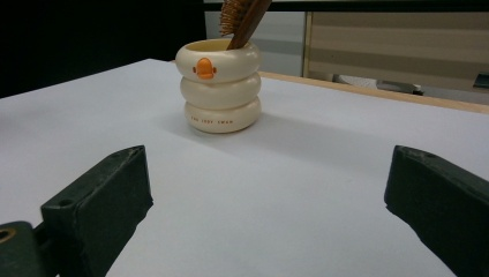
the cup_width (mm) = 96
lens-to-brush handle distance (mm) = 259
